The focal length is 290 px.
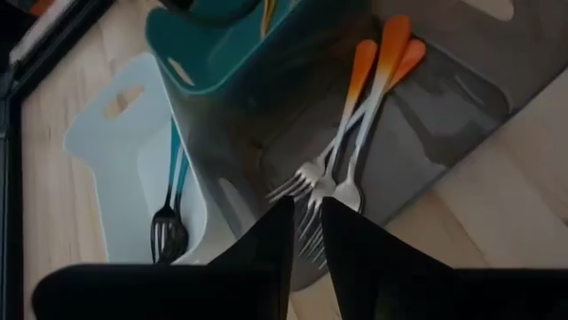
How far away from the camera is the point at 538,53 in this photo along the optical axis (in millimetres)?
192

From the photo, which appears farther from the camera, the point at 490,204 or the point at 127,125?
the point at 127,125

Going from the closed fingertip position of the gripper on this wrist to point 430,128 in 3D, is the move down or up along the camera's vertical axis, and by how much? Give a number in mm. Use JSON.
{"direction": "up", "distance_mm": 44}

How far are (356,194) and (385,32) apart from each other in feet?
0.441

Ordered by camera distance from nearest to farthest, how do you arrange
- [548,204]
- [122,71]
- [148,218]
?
[548,204]
[122,71]
[148,218]

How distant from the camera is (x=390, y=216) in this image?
20.8cm

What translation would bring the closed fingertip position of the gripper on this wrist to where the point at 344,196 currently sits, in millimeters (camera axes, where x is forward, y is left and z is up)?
(113, -35, -7)

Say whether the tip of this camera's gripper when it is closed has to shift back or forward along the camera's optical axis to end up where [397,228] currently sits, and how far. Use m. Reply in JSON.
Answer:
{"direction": "forward", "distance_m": 0.095}

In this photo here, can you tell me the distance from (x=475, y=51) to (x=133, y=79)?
0.299 m

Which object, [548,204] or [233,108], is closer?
[548,204]

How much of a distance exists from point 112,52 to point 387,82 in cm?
43.3

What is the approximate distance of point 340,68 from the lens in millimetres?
256

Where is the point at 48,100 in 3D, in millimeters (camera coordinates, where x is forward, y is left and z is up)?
(513, 429, 112)

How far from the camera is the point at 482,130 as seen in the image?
0.641 ft

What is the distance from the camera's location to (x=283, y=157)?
260 mm

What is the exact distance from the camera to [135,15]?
1.461 ft

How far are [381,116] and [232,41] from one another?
7.83 inches

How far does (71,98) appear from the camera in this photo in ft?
1.562

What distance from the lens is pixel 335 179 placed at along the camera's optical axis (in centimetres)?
23.0

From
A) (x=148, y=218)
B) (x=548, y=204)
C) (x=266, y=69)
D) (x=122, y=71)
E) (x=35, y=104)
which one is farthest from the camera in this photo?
(x=35, y=104)

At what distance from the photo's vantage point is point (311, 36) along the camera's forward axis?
0.763ft

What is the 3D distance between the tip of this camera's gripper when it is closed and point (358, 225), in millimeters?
32

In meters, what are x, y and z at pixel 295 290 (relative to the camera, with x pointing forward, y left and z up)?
(0.226, -0.007, -0.101)

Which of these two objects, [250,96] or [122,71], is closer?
[250,96]

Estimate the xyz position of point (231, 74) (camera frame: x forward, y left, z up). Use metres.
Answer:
(0.213, 0.041, 0.066)

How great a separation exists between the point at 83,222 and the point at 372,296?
0.418m

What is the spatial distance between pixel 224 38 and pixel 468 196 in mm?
292
